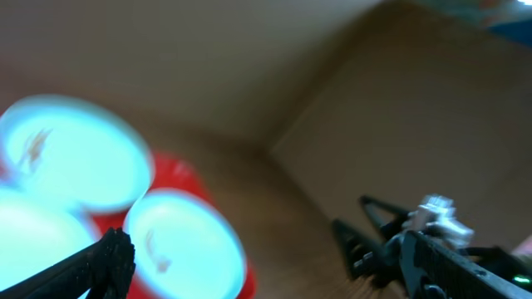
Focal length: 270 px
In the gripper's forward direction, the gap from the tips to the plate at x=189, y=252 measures 8 inches.
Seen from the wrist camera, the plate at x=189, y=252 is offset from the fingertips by 4 inches left.
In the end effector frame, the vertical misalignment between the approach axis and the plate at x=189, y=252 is 9 inches down.
